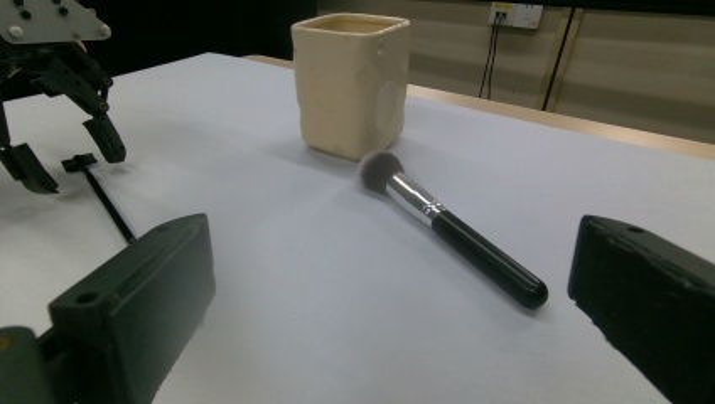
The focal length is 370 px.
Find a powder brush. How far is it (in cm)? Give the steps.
Location: (451, 231)
Endpoints: (364, 159), (539, 307)
Size in the image = sqrt((539 - 364)^2 + (307 - 159)^2) = 229 px
Actual size ≈ 15.7 cm
Distance = focal length * actual size / size in the image = 370 * 15.7 / 229 = 25.4 cm
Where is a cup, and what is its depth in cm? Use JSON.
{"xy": [349, 85], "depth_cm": 28.5}
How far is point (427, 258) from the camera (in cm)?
23.0
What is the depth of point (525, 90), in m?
1.389
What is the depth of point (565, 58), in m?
1.276
